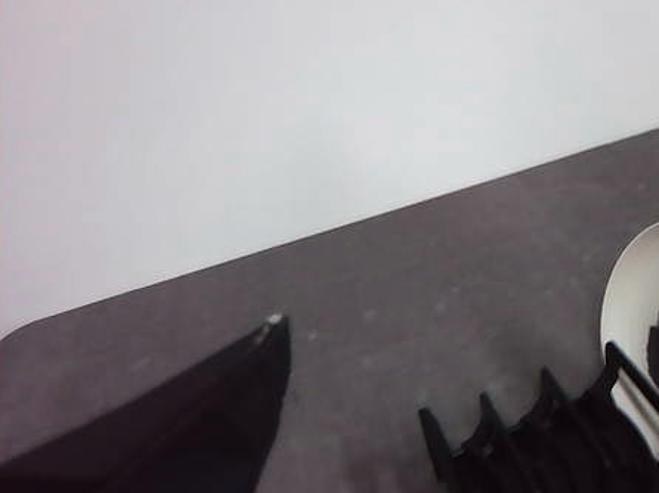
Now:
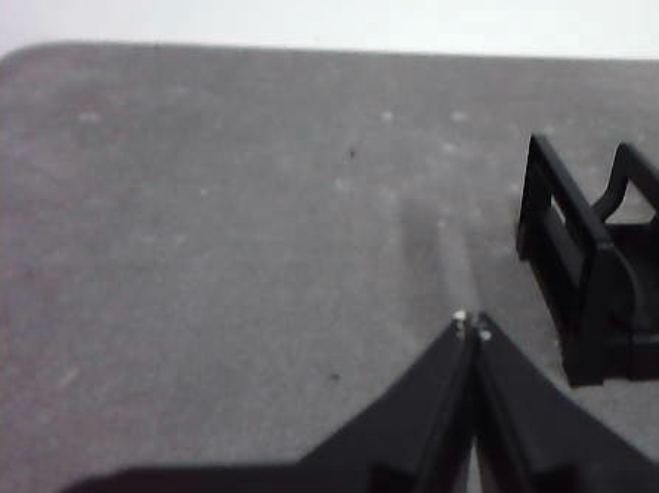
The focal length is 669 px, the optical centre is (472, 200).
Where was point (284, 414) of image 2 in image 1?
out of view
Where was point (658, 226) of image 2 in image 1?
[524, 427]
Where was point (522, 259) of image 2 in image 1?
[438, 482]
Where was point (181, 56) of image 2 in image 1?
[127, 313]
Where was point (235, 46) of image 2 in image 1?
[167, 280]
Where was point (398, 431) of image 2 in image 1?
on the gripper
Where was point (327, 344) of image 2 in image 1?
out of view
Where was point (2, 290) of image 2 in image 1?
out of view
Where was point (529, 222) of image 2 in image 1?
[435, 460]
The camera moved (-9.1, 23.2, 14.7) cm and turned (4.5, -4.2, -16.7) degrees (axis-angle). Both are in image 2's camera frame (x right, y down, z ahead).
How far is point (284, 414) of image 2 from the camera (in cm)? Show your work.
Match in image 1: out of view, so can't triangulate
Depth by eye: about 28.4 cm
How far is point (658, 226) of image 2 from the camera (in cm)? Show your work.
Match in image 1: (524, 427)
Lens distortion: small
Corrected for the turn = (524, 427) rotated by (-4.5, 4.2, 16.7) degrees = (497, 501)
Parallax in y = 501 - 226 = 275 px
Pixels from centre = 501 - 200 = 301 px
Depth = (focal length * move down - pixels from centre * move ahead) / parallax = (669 * 23.2 - 301 * 14.7) / 275 = (15520.8 - 4424.7) / 275 = 11096.1 / 275 = 40.3 cm
